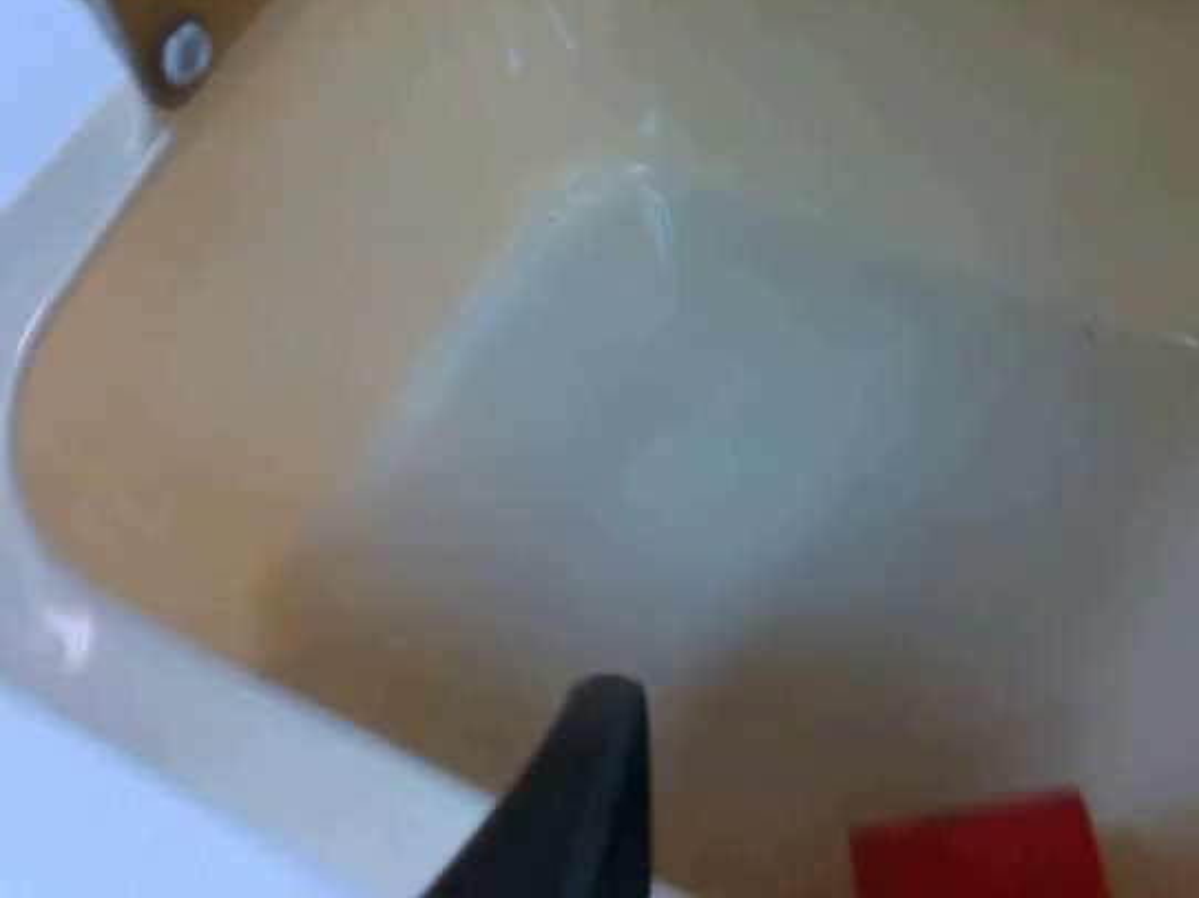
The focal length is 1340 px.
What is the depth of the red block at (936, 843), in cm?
31.0
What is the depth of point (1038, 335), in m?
0.408
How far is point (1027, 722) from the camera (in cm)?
35.0
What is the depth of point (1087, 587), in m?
0.369
